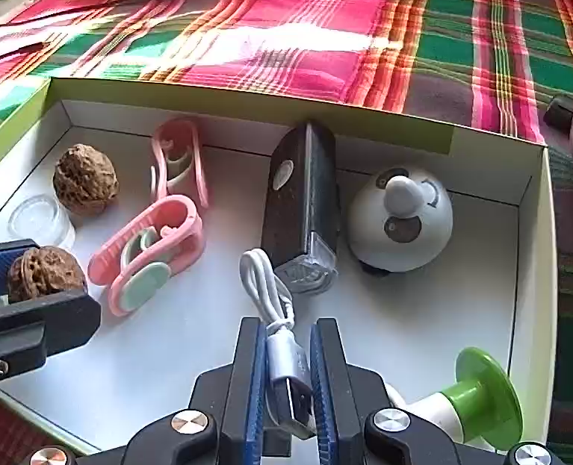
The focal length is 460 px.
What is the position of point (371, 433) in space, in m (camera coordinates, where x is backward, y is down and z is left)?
(-0.077, 0.036, -0.015)

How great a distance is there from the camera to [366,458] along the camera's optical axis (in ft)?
0.245

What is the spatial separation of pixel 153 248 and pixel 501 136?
0.133 m

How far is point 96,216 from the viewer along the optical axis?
0.632 ft

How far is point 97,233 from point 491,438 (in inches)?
6.62

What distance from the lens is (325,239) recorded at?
14.8 centimetres

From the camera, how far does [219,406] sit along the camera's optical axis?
88mm

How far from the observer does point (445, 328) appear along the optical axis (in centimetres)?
14.9

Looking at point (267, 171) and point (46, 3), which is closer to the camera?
point (267, 171)

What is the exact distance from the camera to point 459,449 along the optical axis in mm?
74

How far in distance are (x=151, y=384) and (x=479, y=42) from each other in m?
0.277

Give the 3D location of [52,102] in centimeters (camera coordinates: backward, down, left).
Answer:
(-21.8, -6.9, 12.6)

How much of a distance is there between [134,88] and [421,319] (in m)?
0.160

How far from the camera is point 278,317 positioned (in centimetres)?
13.2

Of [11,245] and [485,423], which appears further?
[11,245]

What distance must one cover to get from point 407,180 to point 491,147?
39 mm

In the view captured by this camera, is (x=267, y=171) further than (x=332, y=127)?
Yes

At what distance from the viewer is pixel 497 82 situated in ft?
0.782

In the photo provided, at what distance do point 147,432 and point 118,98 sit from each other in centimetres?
17.6

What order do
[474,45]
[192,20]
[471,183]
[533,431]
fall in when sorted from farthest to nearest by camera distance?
[192,20], [474,45], [471,183], [533,431]

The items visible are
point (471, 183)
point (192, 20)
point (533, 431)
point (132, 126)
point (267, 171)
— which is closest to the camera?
point (533, 431)

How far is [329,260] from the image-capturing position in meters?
0.145

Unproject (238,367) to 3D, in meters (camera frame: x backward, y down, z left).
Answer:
(-0.098, 0.030, 0.010)
